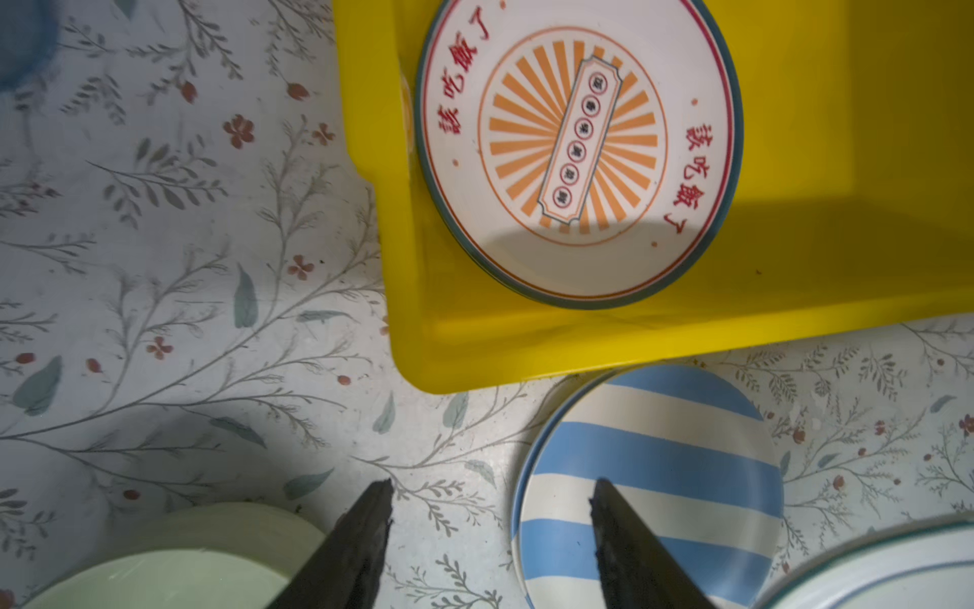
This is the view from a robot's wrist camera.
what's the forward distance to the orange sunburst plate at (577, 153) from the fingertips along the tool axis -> 16.9 cm
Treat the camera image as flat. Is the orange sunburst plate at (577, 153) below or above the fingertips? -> above
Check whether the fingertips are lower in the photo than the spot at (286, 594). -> no
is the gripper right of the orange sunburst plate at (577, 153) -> no
